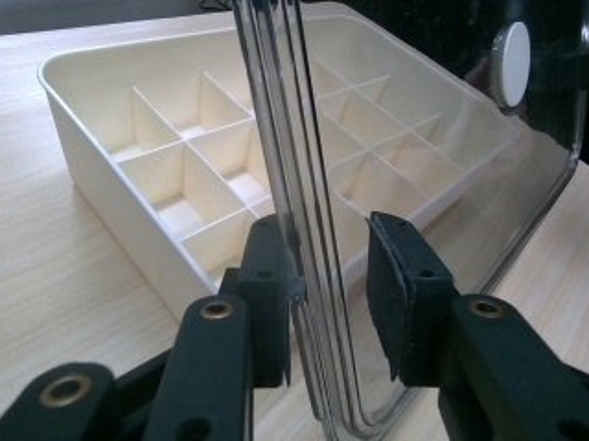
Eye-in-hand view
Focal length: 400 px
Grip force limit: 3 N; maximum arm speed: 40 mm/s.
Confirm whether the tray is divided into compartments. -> Yes, it is divided into compartments.
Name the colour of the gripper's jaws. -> The gripper's jaws are black.
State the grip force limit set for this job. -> The grip force limit is 3 N.
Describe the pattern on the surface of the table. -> The table has a light wood-grain pattern.
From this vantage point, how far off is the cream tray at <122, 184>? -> Approximately 0.186 m.
